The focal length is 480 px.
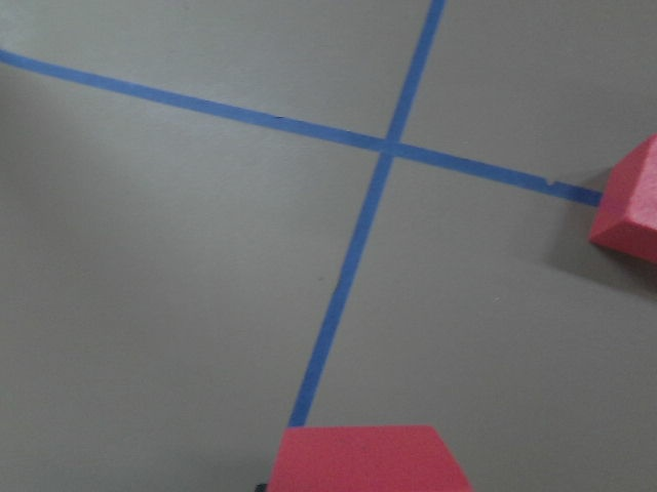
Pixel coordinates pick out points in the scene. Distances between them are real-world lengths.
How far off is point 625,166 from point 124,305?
0.34 meters

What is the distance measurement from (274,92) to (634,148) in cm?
24.3

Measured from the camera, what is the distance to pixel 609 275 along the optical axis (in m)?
0.29

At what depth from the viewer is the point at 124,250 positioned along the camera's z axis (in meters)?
0.34

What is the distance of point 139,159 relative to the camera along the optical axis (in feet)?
1.17

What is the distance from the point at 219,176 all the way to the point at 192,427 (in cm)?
17.2

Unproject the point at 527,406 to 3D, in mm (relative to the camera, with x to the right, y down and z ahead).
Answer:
(117, 94, 281)

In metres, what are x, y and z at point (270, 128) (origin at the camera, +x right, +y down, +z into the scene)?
(-0.042, -0.086, 0.343)

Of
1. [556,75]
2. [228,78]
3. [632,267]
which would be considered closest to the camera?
[632,267]

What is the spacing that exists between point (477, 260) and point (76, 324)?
0.28m

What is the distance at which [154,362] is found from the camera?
0.32 m

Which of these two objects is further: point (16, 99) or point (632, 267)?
point (16, 99)

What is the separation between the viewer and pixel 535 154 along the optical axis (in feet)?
1.01

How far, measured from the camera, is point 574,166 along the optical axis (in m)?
0.30

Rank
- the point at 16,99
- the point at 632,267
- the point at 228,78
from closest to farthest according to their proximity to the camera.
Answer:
the point at 632,267 < the point at 228,78 < the point at 16,99

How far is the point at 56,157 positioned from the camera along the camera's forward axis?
14.49 inches

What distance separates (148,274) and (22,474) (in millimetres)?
160

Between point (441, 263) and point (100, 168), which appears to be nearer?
point (441, 263)

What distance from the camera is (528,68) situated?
1.056 ft

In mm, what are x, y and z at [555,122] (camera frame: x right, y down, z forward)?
(149, -82, 311)

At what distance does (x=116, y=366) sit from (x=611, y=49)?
39.6cm

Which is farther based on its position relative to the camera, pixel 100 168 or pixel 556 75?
pixel 100 168

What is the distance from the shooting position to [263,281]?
322 mm
